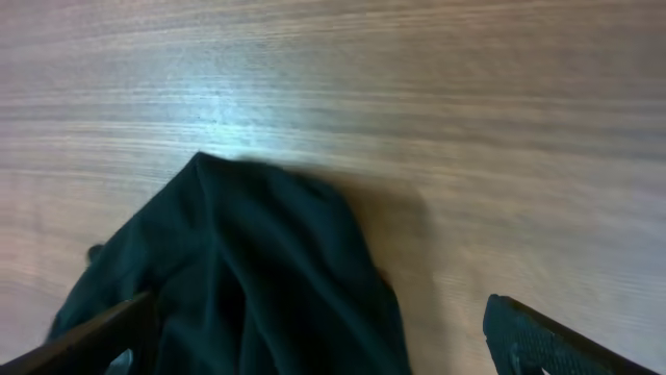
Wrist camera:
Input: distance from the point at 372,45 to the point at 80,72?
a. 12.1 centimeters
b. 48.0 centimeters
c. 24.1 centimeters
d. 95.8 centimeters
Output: c
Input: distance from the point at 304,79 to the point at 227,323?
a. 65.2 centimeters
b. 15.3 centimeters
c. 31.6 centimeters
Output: b
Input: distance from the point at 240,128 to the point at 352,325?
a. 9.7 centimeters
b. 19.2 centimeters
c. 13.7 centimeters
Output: c
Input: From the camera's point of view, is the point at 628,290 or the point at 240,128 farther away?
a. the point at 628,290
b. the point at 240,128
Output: b
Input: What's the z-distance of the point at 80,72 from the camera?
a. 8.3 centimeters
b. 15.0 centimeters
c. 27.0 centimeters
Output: c
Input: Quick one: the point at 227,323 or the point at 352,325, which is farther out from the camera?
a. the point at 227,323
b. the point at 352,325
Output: a
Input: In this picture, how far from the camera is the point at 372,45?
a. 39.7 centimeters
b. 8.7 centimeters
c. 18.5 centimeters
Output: c
